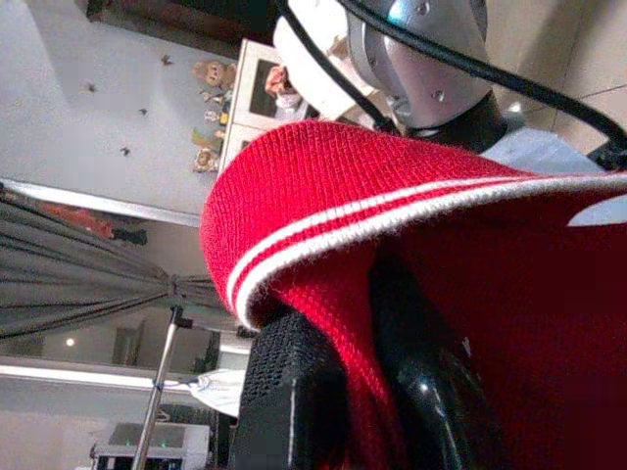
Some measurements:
Report the depth value at the point at (223,395). Round it. Spell it out.
thirty-five inches
Tell me how far into the scene the point at (501,130) sits, measured from the camera. Round it. Spell it out.
nine inches
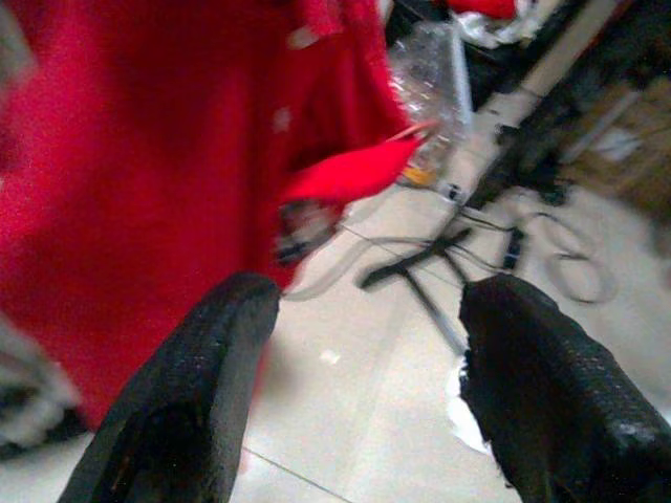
Report the depth value at the point at (373,449). Round it. Spell it out.
thirty-three inches
Tell me how far into the scene the point at (440,236) sits, measured from the camera. Round it. Spell it out.
forty-three inches
